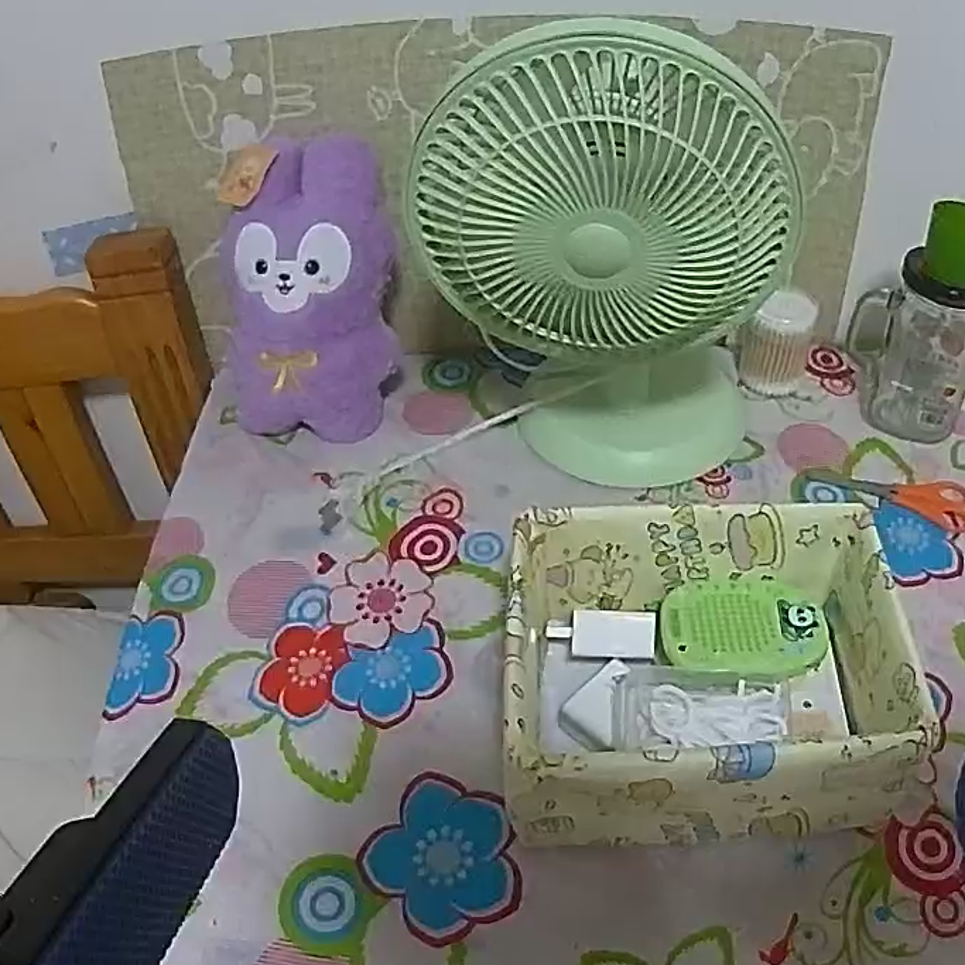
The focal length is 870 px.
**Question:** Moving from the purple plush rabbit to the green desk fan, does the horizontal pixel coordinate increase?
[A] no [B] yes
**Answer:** B

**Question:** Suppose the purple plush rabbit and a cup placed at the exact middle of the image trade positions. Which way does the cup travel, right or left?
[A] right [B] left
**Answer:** B

